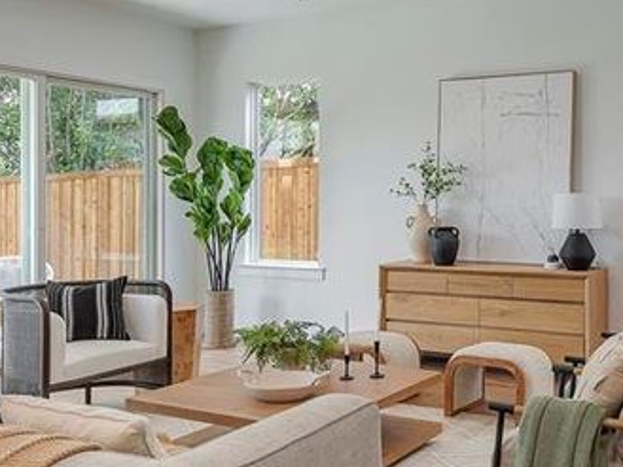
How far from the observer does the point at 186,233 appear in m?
7.34

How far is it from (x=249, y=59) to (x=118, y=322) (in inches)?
118

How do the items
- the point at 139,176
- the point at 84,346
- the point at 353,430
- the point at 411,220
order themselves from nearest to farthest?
the point at 353,430
the point at 84,346
the point at 411,220
the point at 139,176

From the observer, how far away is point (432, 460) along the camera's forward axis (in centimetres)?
366

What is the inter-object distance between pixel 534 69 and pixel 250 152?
273cm

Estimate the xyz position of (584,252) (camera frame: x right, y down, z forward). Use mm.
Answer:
(1832, 129, 4824)

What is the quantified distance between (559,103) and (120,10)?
374 cm

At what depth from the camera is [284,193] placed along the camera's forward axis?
6.94 m

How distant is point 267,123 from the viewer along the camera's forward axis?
7042 mm

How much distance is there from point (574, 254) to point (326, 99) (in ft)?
8.72

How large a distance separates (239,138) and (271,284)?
135cm

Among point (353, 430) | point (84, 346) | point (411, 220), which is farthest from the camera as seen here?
point (411, 220)

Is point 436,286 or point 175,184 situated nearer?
point 436,286

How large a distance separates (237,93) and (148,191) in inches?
46.1

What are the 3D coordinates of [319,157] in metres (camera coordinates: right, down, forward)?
(0.11, -0.66, 6.61)

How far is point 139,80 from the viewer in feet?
22.6

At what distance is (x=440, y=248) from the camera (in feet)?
17.9

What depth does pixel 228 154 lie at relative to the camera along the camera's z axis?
21.5ft

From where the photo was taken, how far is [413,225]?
5.70 m

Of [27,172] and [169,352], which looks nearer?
[169,352]

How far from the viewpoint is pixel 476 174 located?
5.60 metres

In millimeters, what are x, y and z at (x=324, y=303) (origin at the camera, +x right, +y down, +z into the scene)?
(158, 591, 6605)

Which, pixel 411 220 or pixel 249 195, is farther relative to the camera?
pixel 249 195
